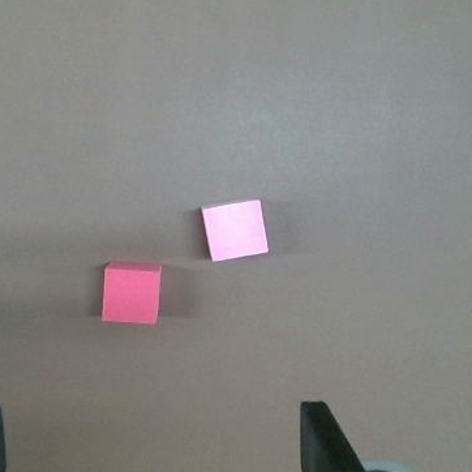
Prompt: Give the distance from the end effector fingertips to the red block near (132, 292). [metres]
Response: around 0.399 metres

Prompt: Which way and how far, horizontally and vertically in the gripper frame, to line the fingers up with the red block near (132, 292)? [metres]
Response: left: 0.046 metres, then down: 0.059 metres

